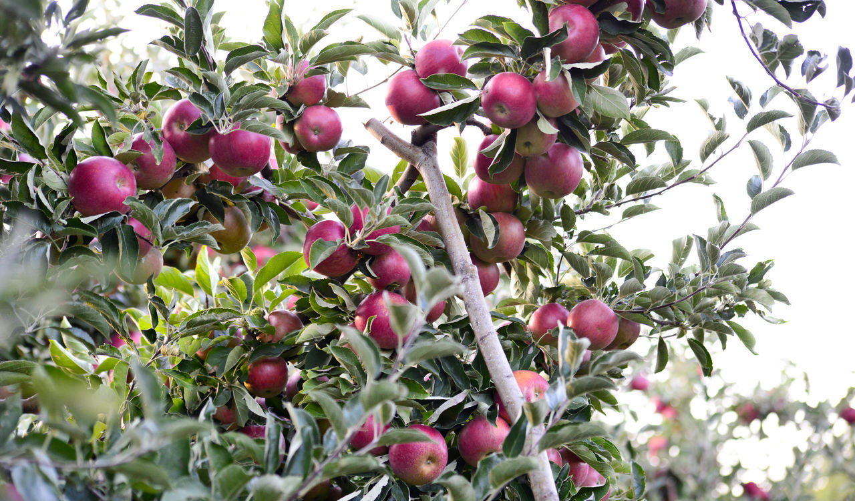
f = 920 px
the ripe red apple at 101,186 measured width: 7.6 cm
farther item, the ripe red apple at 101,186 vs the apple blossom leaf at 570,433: the ripe red apple
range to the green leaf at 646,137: 116.1 cm
